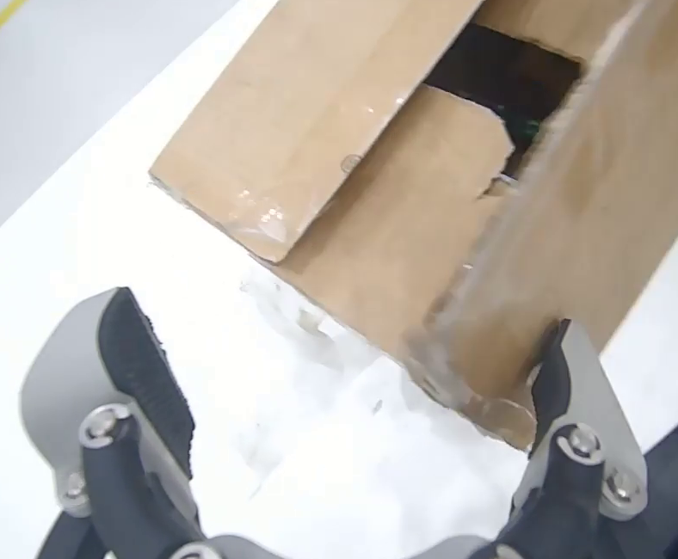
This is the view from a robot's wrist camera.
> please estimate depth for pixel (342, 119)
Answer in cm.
20.2 centimeters
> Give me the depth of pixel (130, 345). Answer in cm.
10.0 centimeters
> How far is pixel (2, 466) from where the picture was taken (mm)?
414 millimeters
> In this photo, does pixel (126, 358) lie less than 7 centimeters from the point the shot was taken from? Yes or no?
no
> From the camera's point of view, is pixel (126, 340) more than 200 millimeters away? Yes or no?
no
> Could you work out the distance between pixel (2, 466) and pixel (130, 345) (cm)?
47.3 centimeters
